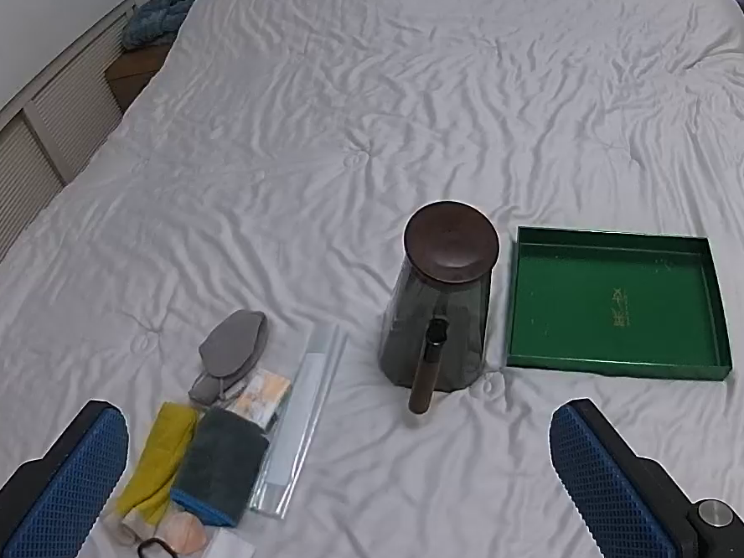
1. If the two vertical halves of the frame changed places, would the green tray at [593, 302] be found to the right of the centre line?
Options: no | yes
no
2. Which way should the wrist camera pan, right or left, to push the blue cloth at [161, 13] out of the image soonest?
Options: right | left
right
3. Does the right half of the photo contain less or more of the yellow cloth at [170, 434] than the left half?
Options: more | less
less
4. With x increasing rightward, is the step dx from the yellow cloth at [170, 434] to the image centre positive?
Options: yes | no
yes
